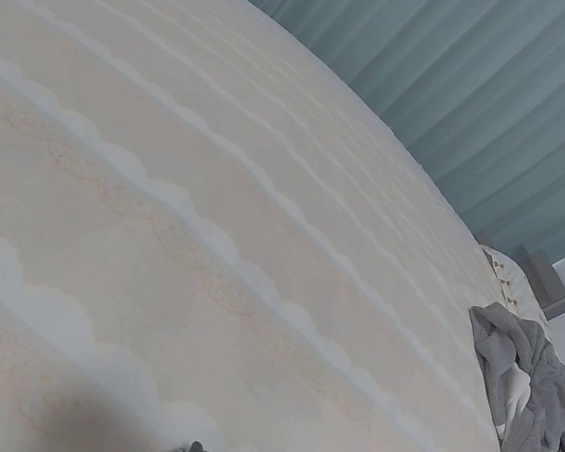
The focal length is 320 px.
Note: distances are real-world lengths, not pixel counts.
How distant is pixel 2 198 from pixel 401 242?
0.36m

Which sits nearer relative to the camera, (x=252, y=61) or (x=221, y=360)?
(x=221, y=360)

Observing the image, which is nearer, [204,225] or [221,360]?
[221,360]

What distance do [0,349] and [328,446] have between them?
0.13 metres

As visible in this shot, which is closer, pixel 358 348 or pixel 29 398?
pixel 29 398

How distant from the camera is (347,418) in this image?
13.9cm

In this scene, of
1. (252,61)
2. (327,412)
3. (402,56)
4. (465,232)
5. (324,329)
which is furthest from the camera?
(402,56)

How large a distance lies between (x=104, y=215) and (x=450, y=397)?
297 mm

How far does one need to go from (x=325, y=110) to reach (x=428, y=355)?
14.33 inches

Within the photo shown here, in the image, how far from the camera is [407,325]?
248 millimetres

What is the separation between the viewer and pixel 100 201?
11.1 cm

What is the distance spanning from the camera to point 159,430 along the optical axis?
0.249 feet

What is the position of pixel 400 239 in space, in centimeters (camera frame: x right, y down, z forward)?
(13.2, 1.2, 36.0)

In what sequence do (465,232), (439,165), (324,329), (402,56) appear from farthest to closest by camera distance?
(439,165), (402,56), (465,232), (324,329)

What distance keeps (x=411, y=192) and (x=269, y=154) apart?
1.439 ft

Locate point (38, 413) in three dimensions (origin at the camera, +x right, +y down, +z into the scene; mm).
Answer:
(-61, 47, 55)

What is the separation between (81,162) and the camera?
116 millimetres

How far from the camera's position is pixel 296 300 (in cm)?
16.0

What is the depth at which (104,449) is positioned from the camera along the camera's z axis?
0.06 m

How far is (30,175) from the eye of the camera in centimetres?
9.5

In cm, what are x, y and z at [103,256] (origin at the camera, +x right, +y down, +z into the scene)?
(-6.1, 0.9, 9.8)

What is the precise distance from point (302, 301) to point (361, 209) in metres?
0.17

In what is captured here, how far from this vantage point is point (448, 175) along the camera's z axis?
1443mm
